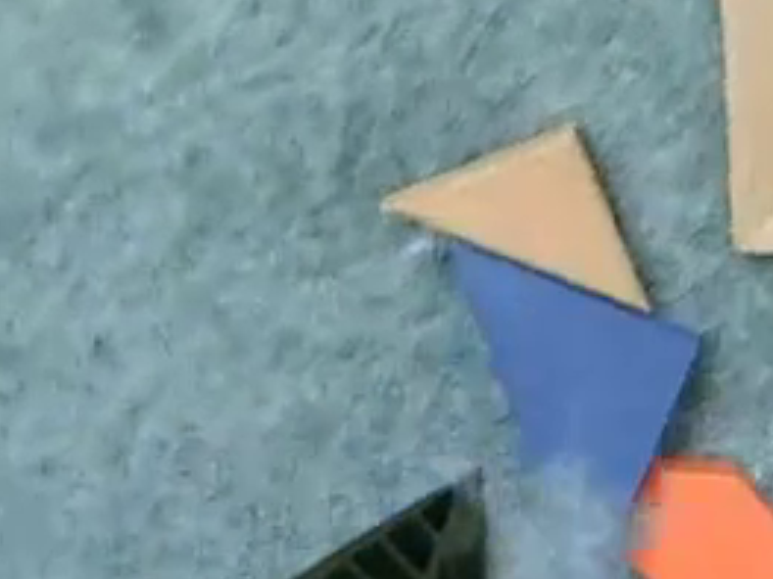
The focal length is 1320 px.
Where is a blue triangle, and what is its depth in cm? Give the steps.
Position in the image: (589, 371)
Endpoints: (521, 437), (578, 289)
Apparent span = sqrt((578 - 521)**2 + (437 - 289)**2) = 159 px
Physical span ~ 2.7 cm
Distance = focal length * physical span / apparent span = 1320 * 2.7 / 159 = 22.4 cm
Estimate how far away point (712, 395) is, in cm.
23.5
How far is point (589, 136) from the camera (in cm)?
22.1
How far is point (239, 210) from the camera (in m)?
0.228
